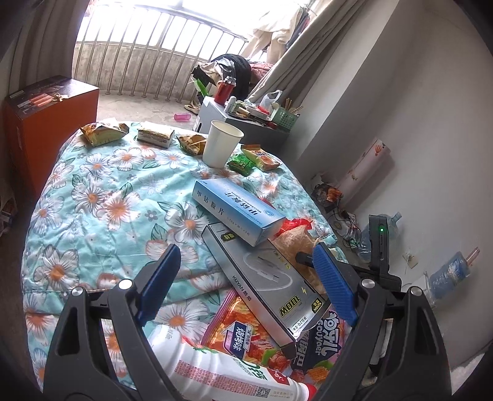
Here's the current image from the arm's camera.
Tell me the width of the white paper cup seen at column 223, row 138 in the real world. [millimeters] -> about 59 mm
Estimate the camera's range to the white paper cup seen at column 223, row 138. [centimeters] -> about 34.6 cm
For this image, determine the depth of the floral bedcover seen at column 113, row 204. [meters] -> about 0.215 m
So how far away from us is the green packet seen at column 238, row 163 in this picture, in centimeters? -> about 42.6 cm
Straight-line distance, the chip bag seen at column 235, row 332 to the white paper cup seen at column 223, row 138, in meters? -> about 0.315 m
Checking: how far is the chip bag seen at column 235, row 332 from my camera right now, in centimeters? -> about 17.4 cm
